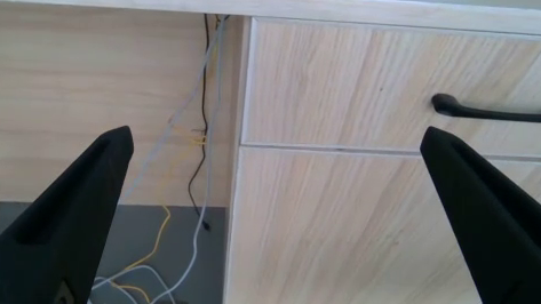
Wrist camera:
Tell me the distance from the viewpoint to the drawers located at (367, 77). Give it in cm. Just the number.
29.5
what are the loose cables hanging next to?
the cables are hanging next to the light wood drawers.
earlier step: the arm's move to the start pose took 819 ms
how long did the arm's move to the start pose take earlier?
the move to the start pose took 819 ms.
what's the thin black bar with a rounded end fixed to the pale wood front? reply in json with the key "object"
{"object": "handle"}
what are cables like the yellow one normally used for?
carrying power or data
